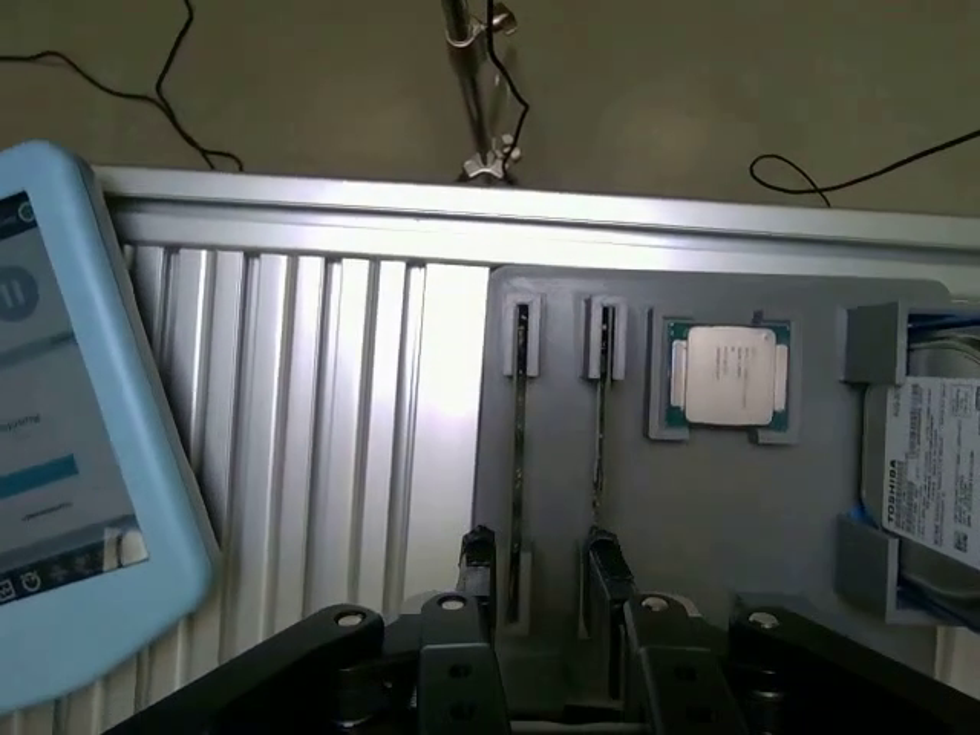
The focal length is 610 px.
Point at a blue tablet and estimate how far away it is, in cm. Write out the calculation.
Position in the image: (107, 539)
Endpoints: (107, 216), (107, 669)
Size in pixels = 669 - 216 = 453 px
Physical size ≈ 19.6 cm
Depth = focal length * physical size / size in pixels = 610 * 19.6 / 453 = 26.4 cm
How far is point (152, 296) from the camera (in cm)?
28.9
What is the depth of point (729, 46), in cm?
115.3
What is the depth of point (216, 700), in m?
0.075
